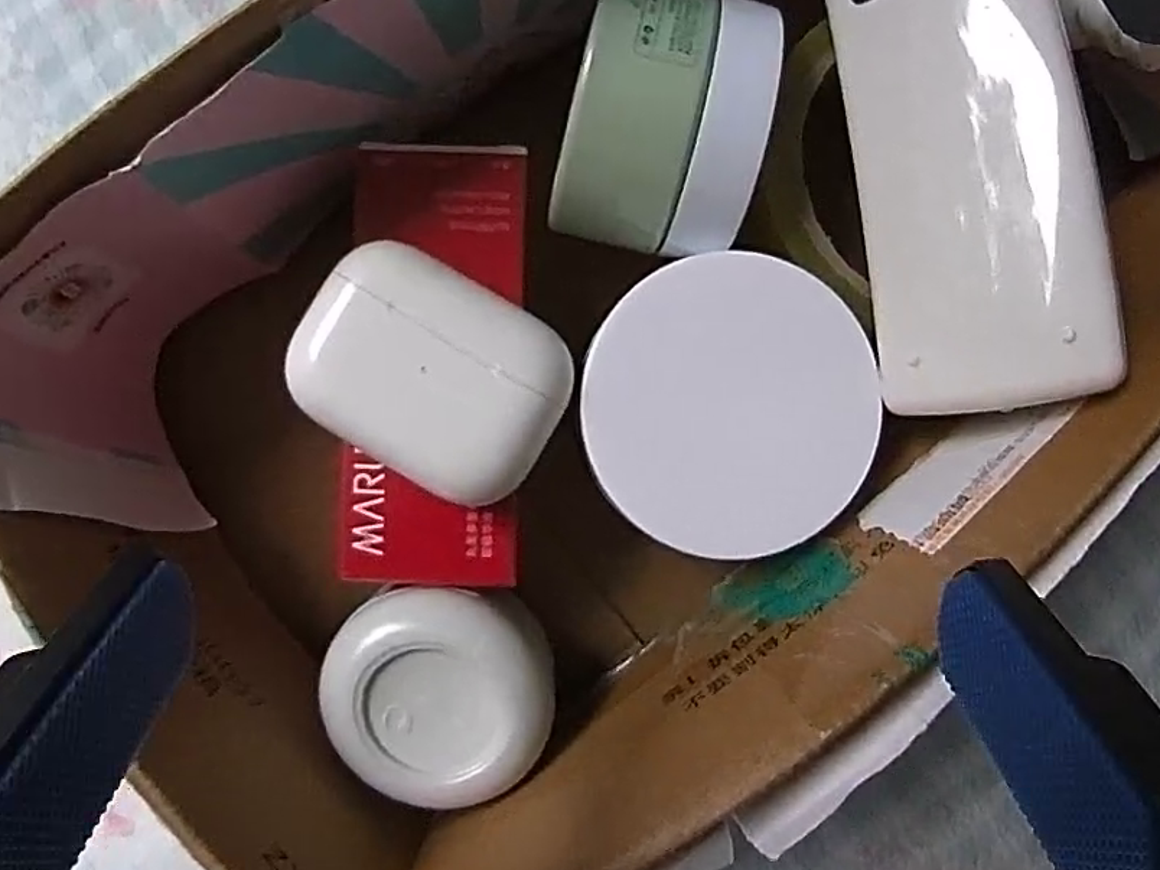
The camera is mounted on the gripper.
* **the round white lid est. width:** 6.7 centimetres.
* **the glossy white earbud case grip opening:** 5.7 centimetres.
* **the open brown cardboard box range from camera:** 14.5 centimetres.
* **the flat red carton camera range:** 19.3 centimetres.
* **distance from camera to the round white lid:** 18.8 centimetres.
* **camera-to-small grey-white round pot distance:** 18.3 centimetres.
